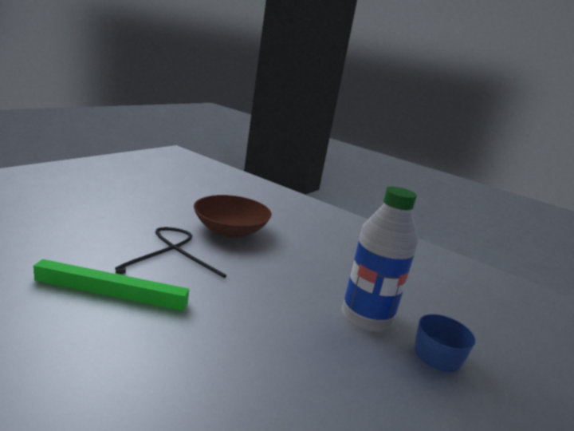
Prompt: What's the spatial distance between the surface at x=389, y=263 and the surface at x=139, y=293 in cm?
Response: 25

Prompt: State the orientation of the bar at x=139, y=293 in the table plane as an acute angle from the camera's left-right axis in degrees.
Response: 6

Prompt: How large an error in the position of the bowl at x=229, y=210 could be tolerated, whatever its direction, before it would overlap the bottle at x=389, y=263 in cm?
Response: 16

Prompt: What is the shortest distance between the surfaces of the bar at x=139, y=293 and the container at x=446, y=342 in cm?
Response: 23

